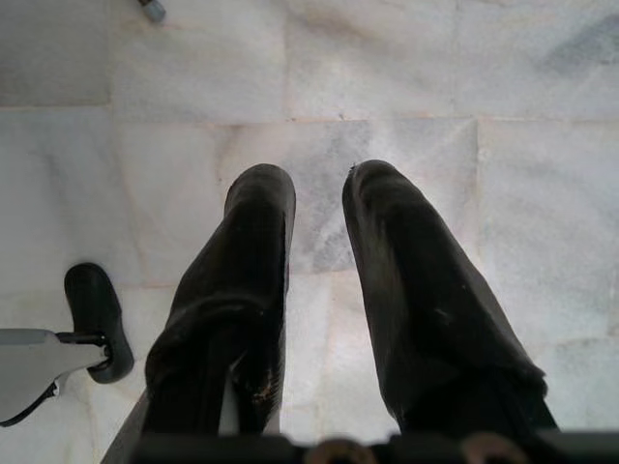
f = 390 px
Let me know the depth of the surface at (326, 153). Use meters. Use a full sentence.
The surface at (326, 153) is at a depth of 0.650 m.

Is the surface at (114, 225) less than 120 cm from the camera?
yep

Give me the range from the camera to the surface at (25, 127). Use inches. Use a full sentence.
The camera sees the surface at (25, 127) at a depth of 23.9 in.

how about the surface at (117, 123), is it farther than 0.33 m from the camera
yep

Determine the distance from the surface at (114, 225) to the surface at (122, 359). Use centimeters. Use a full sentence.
From the surface at (114, 225) to the surface at (122, 359) it is 21.3 cm.

